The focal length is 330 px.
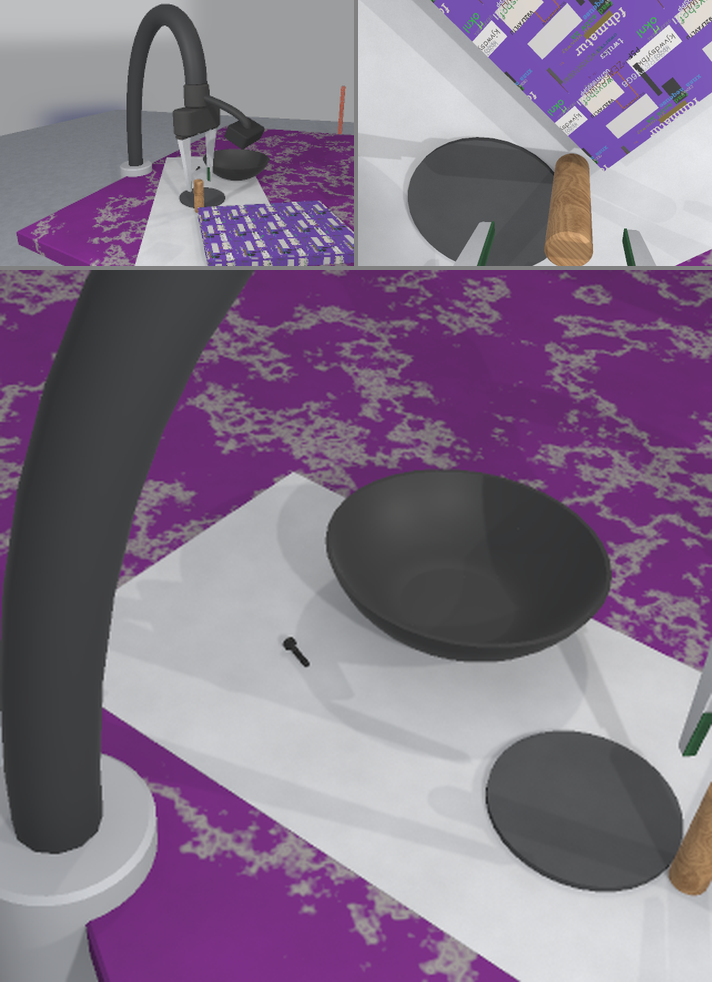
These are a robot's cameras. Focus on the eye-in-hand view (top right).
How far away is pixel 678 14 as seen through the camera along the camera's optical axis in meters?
0.132

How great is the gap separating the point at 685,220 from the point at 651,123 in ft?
0.261

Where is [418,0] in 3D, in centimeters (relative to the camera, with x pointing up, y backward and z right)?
(6.2, -16.0, -5.5)

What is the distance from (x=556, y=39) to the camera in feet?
0.467

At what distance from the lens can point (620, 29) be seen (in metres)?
0.137

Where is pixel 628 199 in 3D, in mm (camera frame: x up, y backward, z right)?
(-39, -193, 56)

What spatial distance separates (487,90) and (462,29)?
38 millimetres

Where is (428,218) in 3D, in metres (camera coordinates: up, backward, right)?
(-0.054, -0.212, -0.068)

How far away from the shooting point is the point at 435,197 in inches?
8.05

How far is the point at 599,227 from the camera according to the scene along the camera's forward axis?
8.05 inches

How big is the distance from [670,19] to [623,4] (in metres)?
0.020

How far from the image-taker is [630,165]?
18.3 cm

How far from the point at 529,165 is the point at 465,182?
4.0cm

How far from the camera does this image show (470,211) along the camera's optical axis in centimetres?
20.6

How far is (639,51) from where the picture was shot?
14.0cm

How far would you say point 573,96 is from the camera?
152mm
